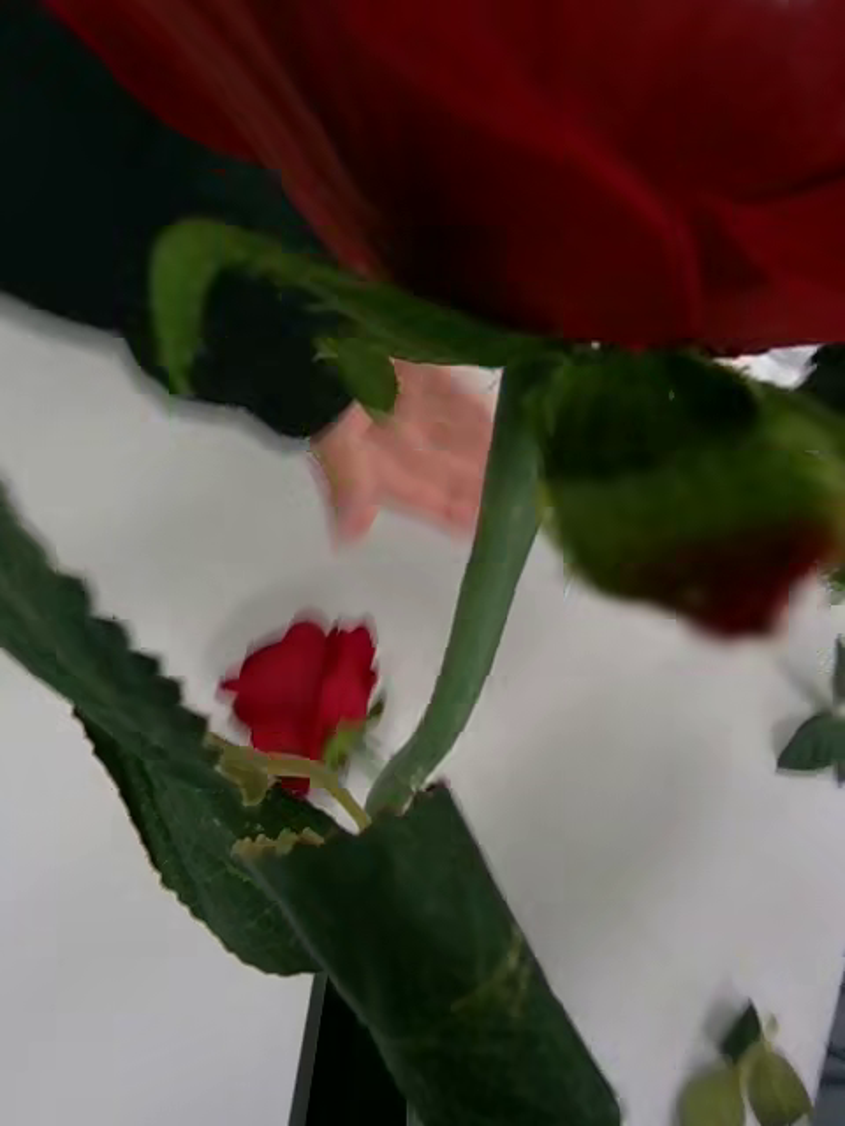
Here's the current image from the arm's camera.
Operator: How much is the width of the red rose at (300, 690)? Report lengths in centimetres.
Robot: 5.0
